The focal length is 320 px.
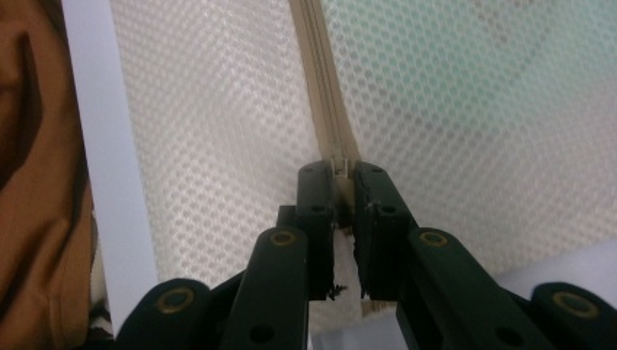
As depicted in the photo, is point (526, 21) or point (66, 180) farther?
point (66, 180)

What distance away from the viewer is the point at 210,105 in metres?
0.134

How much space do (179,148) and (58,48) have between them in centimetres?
14.2

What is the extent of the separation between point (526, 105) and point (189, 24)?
0.482 ft

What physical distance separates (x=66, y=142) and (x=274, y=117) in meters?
0.152

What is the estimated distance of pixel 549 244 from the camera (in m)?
0.125

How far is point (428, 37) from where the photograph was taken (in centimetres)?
13.3

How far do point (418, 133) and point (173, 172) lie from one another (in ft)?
0.337

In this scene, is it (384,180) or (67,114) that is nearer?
(384,180)

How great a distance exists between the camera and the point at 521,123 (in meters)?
0.129

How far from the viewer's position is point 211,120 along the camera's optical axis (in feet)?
0.438

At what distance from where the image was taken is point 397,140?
5.09 inches

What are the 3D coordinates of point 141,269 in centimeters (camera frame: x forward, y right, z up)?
(13.3, -7.0, -4.0)

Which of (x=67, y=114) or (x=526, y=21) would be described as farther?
(x=67, y=114)

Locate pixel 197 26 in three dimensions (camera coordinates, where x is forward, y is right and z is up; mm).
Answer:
(137, -48, 64)

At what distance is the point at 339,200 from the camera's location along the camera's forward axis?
9.9cm

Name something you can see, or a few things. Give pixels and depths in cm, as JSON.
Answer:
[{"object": "brown sleeve", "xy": [35, 181], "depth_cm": 19.2}, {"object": "zipper", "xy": [320, 88], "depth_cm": 12.8}]

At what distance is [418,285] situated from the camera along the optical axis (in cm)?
6.5
